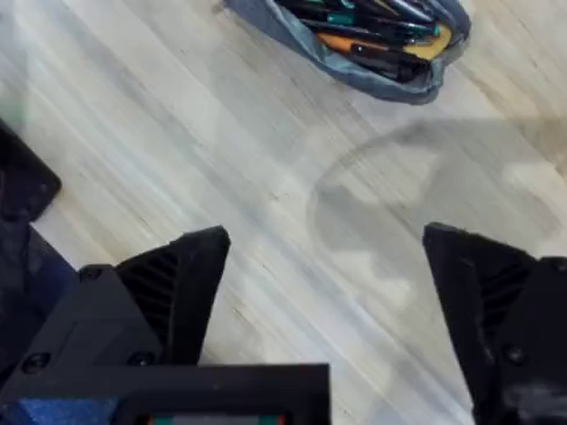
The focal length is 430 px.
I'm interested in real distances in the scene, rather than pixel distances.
The segment joining the spot at [242, 374] and the spot at [96, 272] has a length of 0.076 m.
As far as I can tell, the spot at [242, 374] is 0.097 m from the camera.
Relative to the camera, the spot at [33, 184] sits at a depth of 0.508 m.
Relative to the camera, the spot at [174, 234] is deeper than the spot at [96, 272] by 0.339 m.
The spot at [434, 123] appears at a camera distance of 0.391 m.
Measured in 3D, the distance from the spot at [33, 184] to the spot at [434, 123] is 0.436 m.
From the lens, the spot at [554, 243] is about 0.384 m away.
Measured from the camera, the spot at [502, 95] is 0.370 m away.
